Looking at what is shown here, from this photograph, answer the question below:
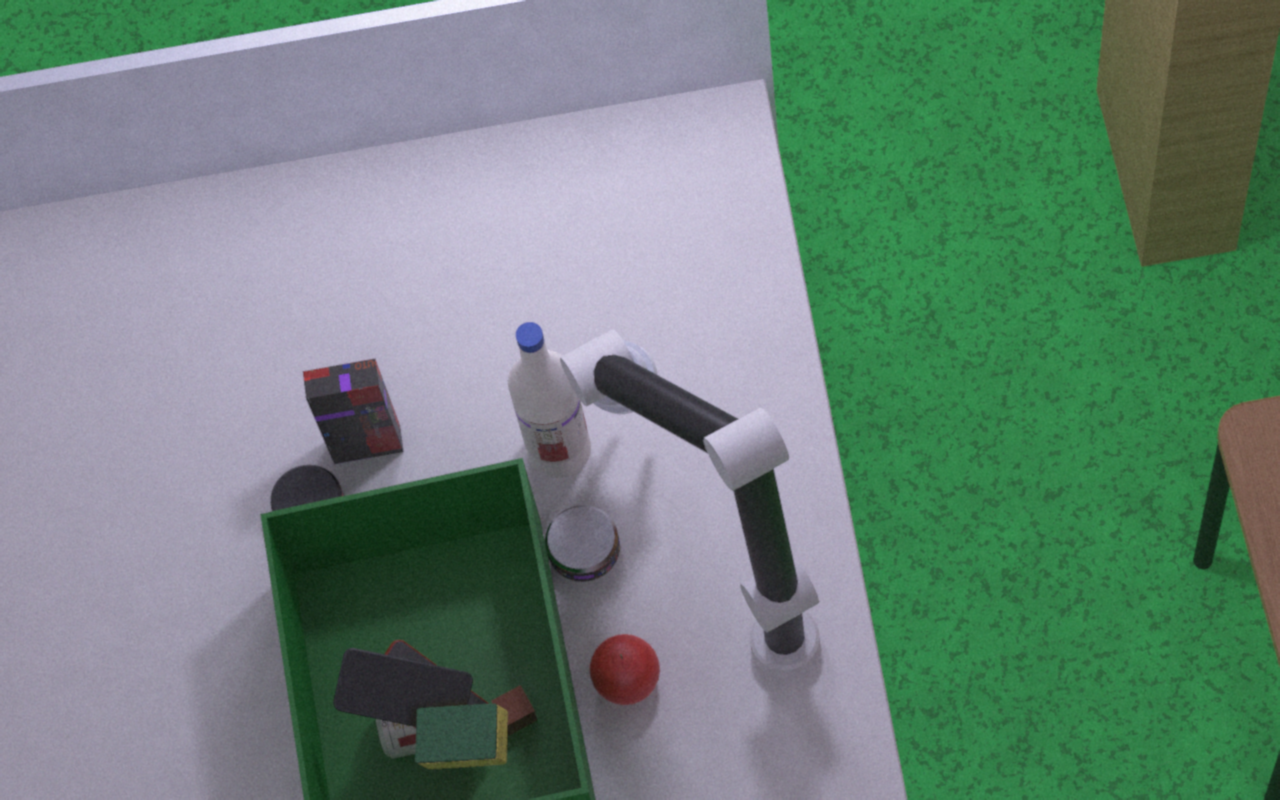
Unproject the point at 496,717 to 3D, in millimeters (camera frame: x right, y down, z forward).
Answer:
(-154, 341, 3222)

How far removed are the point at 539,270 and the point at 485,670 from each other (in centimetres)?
51.9

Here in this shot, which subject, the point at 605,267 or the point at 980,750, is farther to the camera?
the point at 980,750

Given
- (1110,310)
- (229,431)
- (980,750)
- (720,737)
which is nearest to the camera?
(720,737)

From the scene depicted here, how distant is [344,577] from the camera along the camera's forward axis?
11.457 feet

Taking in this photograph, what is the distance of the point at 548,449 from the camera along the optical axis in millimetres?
3454

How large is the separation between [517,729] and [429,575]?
0.725ft

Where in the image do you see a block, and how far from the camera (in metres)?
(516, 709), 3.369 metres

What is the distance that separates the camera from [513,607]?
3.46 m

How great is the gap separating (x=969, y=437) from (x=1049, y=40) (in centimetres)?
69.2

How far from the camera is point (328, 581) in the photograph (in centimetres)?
349.2

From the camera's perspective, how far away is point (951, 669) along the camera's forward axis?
4237 millimetres

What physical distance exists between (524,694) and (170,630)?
0.43 metres

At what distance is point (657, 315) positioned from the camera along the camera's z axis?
360.8 centimetres

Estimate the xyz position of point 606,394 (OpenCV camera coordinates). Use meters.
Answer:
(-0.036, -0.006, 3.179)

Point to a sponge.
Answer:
[461, 736]

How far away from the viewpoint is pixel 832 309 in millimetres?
4498

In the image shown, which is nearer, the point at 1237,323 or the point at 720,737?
the point at 720,737

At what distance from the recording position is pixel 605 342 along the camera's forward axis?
10.501ft
